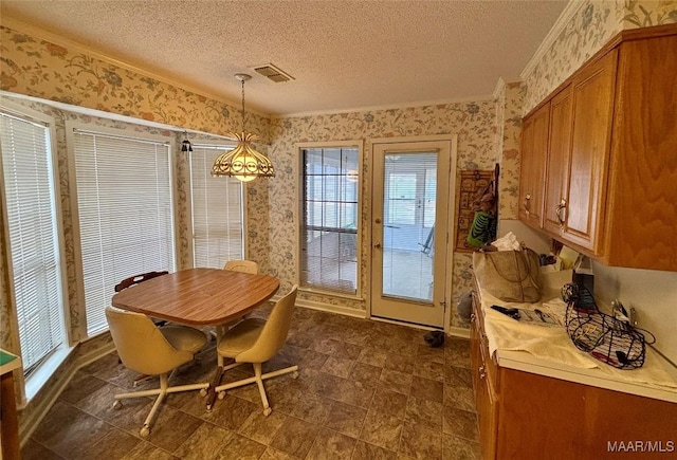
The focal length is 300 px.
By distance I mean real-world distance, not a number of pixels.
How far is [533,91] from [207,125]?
2.80m

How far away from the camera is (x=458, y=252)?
3.16 metres

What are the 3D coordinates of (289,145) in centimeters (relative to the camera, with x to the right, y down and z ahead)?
(-62, -107, 384)

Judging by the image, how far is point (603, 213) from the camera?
111 centimetres

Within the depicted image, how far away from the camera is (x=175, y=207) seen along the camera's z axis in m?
3.42

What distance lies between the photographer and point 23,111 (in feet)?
6.68

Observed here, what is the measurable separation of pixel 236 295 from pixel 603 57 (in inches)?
96.3

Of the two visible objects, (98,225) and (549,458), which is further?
(98,225)

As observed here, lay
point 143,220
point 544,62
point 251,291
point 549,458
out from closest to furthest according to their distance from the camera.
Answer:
point 549,458, point 544,62, point 251,291, point 143,220

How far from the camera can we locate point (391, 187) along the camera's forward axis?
3.38m

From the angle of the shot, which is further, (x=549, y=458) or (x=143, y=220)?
(x=143, y=220)

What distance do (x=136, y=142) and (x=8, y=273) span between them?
1.64 metres

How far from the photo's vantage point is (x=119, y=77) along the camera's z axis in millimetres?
2211

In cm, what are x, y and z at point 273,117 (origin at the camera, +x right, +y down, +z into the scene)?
(-83, -143, 389)

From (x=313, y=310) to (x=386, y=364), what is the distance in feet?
4.67

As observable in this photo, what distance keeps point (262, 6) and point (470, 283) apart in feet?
9.64

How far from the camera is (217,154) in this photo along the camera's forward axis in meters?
3.71

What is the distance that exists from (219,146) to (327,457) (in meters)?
3.31

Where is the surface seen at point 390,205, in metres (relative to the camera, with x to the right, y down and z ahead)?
(0.59, -0.27, 3.40)

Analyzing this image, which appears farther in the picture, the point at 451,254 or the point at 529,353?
the point at 451,254

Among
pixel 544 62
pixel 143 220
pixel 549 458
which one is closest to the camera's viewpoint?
pixel 549 458

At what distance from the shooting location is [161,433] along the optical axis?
193 cm

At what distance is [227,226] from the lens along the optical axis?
3842mm
